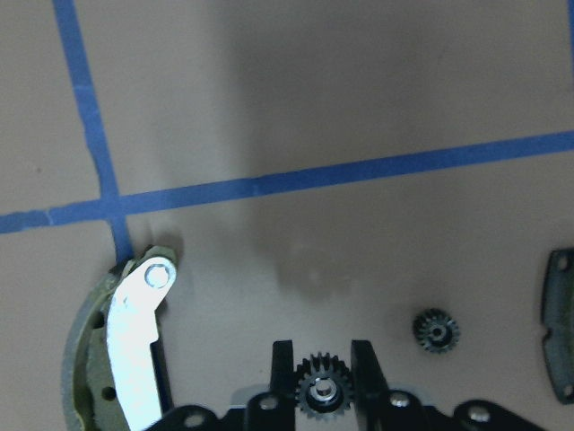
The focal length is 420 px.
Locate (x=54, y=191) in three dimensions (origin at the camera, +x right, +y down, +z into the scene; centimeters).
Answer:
(-10.6, -1.1, 18.4)

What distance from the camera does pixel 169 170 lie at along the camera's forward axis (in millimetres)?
184

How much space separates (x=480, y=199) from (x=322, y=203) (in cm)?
7.4

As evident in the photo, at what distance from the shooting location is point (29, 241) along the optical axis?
186 millimetres

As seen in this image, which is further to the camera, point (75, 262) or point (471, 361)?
point (471, 361)

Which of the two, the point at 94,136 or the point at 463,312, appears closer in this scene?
the point at 94,136

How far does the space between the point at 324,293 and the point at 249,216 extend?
50 mm

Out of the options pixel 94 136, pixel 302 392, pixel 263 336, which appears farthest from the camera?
pixel 263 336

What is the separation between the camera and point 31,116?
17.6cm

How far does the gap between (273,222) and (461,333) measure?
0.111m

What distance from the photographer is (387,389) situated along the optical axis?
12.7cm

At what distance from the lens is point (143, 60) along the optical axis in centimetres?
17.3

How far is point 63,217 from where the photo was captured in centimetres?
18.4

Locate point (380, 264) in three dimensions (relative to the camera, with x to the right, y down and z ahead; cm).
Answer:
(4.0, 2.2, 19.6)

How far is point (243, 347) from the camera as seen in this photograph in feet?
0.661

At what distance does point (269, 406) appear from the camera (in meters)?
0.114

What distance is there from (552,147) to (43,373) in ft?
0.860

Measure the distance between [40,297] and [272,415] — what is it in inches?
5.42

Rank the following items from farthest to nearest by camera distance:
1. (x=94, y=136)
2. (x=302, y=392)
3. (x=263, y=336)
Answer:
(x=263, y=336) → (x=94, y=136) → (x=302, y=392)

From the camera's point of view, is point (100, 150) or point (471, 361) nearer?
point (100, 150)

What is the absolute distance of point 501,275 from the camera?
0.204 meters

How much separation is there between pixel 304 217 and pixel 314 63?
66 millimetres

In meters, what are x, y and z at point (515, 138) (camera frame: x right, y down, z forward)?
(0.100, -0.035, 0.190)
